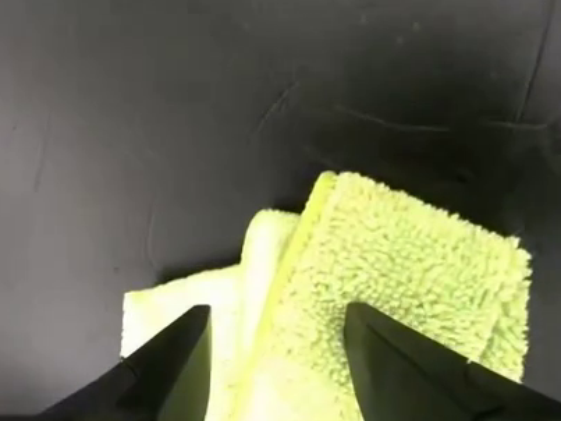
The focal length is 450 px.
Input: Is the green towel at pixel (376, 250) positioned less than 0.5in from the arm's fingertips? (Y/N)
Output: N.
